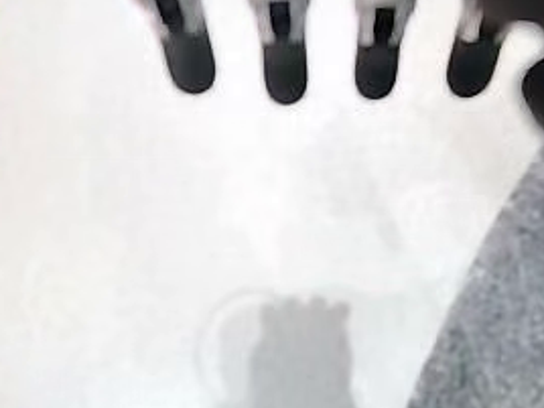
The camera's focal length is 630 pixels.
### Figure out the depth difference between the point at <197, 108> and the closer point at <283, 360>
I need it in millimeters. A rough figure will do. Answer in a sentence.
Seen from the camera, the point at <197, 108> lies further off than the point at <283, 360> by about 124 millimeters.

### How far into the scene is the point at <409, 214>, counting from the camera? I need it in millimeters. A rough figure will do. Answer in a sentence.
In camera coordinates, the point at <409, 214> has a depth of 644 millimeters.

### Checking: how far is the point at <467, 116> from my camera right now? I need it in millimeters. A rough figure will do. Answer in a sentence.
The image puts the point at <467, 116> at a depth of 661 millimeters.

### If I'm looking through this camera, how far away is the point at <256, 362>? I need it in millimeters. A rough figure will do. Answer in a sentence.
The image puts the point at <256, 362> at a depth of 639 millimeters.

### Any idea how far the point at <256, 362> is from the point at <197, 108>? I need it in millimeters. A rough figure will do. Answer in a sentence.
A string stretched from the point at <256, 362> to the point at <197, 108> would measure 304 millimeters.

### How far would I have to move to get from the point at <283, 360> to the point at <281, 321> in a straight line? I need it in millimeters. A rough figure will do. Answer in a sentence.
As the crow flies, the point at <283, 360> to the point at <281, 321> is 39 millimeters.

